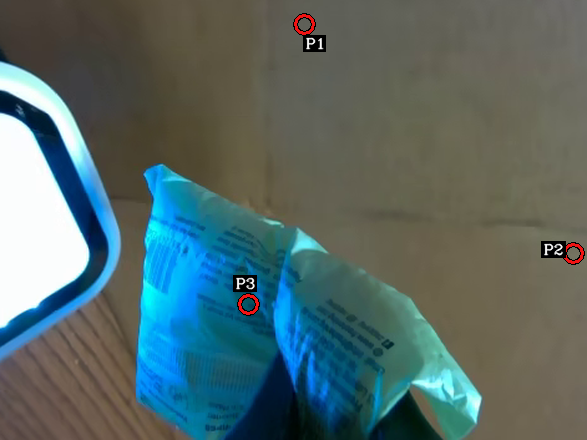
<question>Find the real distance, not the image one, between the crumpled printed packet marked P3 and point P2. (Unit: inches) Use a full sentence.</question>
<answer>Measured in 3D, the distance from the crumpled printed packet marked P3 to point P2 is 6.2 inches.</answer>
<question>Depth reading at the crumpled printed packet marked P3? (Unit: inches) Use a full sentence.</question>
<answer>The range from the camera to the crumpled printed packet marked P3 is 3.8 inches.</answer>
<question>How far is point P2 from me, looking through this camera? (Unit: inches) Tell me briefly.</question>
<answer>The camera is separated from point P2 by 6.8 inches.</answer>
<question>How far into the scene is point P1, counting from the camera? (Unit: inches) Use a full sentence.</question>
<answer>The image puts point P1 at a depth of 6.4 inches.</answer>
